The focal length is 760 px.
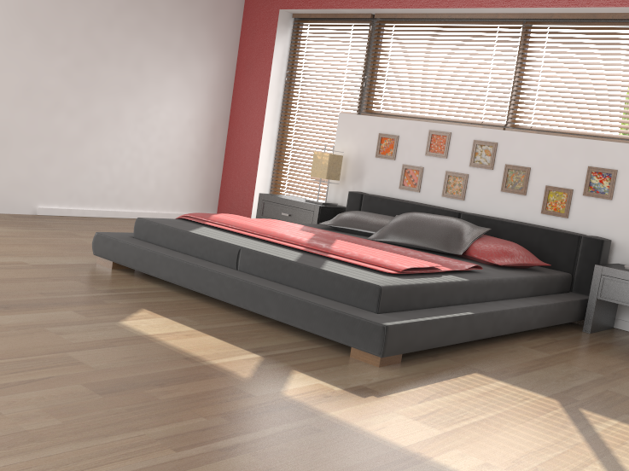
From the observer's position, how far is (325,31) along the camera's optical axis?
7056mm

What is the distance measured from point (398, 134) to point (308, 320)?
3.02m

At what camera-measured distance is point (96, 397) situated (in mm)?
2380

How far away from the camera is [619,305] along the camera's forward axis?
4.87 m

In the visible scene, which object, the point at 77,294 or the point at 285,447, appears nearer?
the point at 285,447

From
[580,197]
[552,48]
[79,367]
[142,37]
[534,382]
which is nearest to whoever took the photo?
[79,367]

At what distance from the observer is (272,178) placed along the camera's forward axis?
7394 mm

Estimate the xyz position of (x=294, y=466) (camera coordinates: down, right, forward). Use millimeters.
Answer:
(629, -53, 2064)

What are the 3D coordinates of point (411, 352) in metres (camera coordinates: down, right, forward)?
(0.54, 0.45, 3.48)

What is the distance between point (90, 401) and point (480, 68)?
4.45 meters

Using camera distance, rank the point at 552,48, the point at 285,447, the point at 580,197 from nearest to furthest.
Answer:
the point at 285,447
the point at 580,197
the point at 552,48

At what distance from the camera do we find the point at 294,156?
7.20 meters

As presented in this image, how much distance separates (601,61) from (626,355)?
2284mm

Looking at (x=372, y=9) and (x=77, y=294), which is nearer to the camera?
(x=77, y=294)

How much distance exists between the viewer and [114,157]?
6701 millimetres

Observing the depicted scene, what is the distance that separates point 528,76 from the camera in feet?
18.4

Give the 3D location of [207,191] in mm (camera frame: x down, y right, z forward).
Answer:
(-434, -1051, 7536)

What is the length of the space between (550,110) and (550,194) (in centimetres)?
71

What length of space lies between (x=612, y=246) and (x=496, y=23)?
2.01 m

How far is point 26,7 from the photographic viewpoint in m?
5.90

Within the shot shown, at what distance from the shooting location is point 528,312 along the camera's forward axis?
4.08 metres

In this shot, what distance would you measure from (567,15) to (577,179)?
1.25 meters

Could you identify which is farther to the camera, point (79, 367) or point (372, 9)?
point (372, 9)
